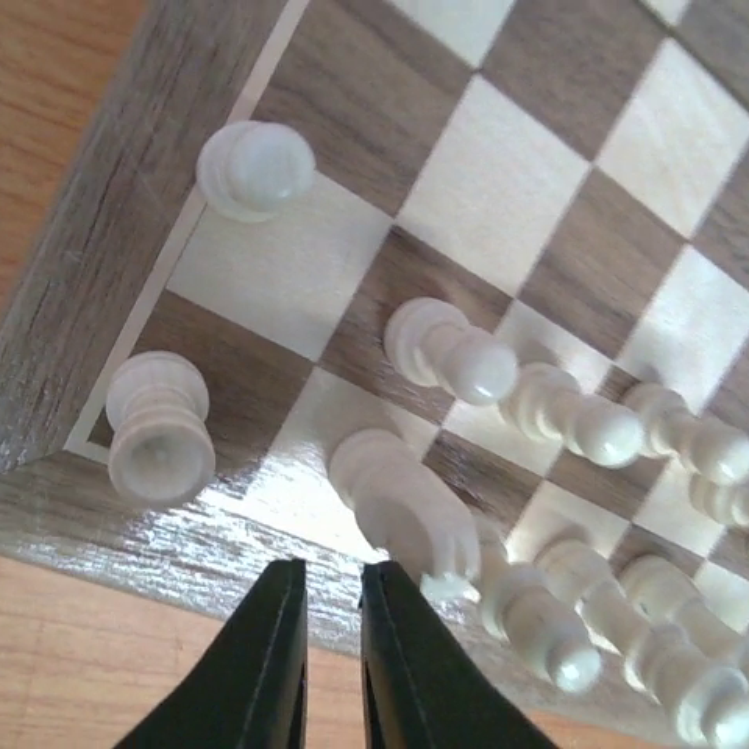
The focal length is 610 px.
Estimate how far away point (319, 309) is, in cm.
11.1
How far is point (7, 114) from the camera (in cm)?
11.1
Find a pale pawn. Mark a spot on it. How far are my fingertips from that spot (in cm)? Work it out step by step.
Where the fingertips would meet: pixel (336, 599), depth ≈ 9.5 cm
Pale pawn: pixel (712, 448), depth ≈ 11.6 cm
Forward = object depth - fingertip depth = 11.6 - 9.5 = 2.1 cm
Right of the fingertips ≈ 7.2 cm
Down from the fingertips ≈ -2.1 cm
Total distance = sqrt(forward^2 + right^2 + down^2) = sqrt(2.1^2 + 7.2^2 + (-2.1)^2) = 7.8 cm
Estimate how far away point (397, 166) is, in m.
0.11
